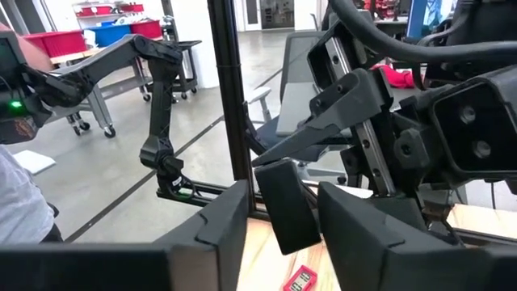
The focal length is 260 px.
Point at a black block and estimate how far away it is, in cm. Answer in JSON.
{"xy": [284, 205], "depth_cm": 13.6}
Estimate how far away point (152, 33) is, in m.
3.47
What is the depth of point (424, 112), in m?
0.16
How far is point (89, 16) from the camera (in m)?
4.02
